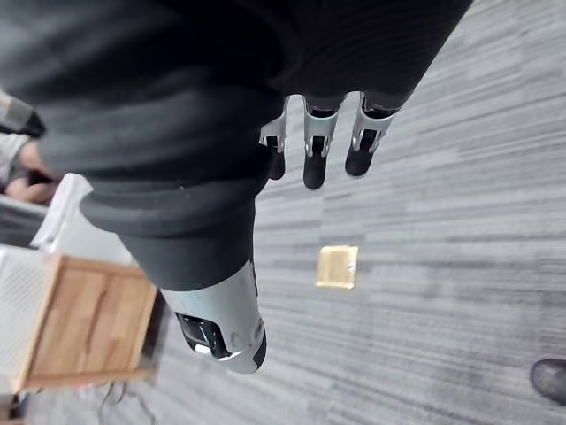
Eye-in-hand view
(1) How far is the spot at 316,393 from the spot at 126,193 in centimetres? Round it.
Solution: 72
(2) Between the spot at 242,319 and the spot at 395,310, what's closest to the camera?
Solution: spot at 242,319
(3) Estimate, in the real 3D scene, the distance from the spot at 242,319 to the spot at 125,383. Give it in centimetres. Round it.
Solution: 141
